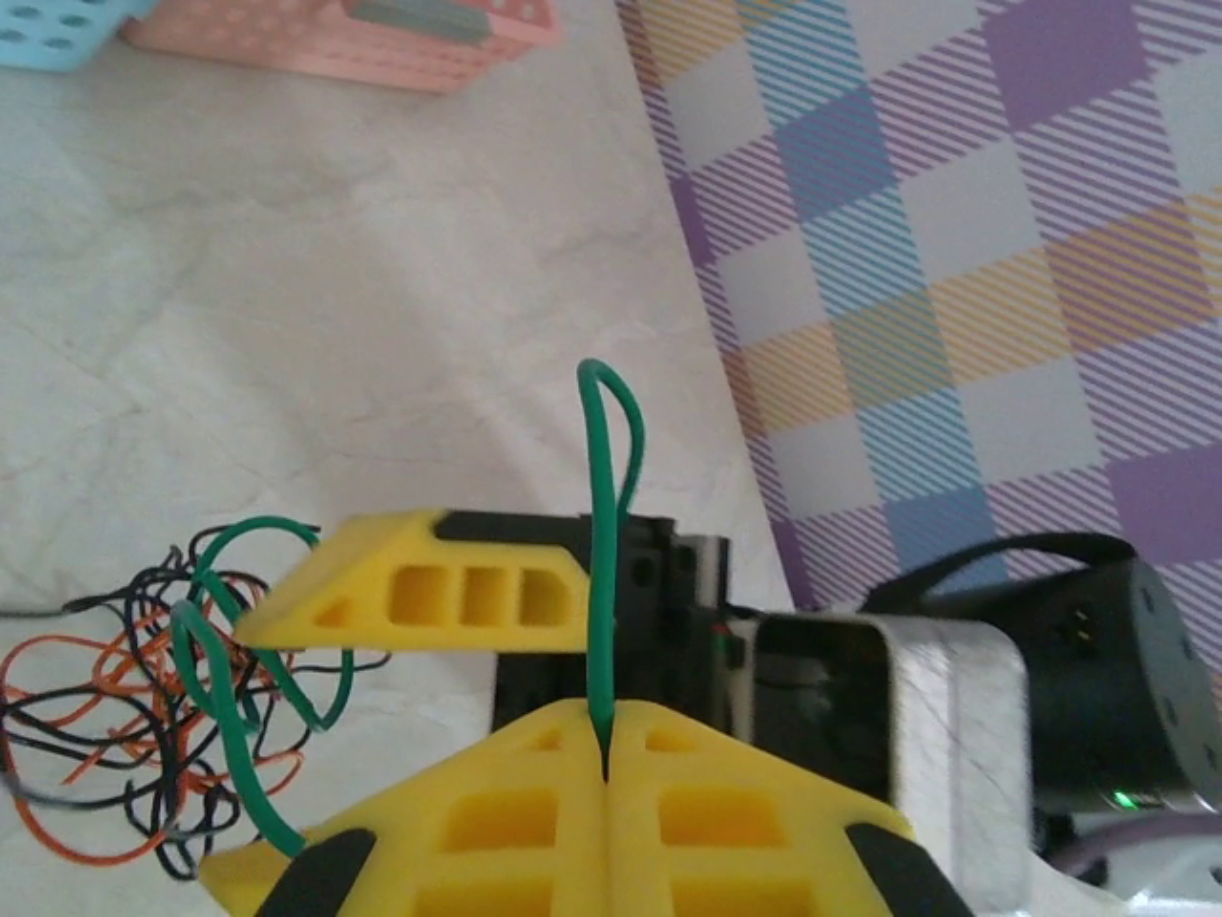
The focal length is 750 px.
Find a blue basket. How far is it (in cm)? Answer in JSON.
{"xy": [44, 33], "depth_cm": 25.3}
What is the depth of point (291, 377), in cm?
33.1
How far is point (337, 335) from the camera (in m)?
0.354
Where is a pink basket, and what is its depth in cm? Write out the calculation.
Location: (308, 37)
Edge pixels: (140, 45), (535, 45)
Size in the image = 535 − 140 = 395 px
Real size ≈ 18.9 cm
Depth = focal length × real size ÷ size in the image = 750 × 18.9 ÷ 395 = 35.9 cm
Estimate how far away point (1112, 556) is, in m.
0.183
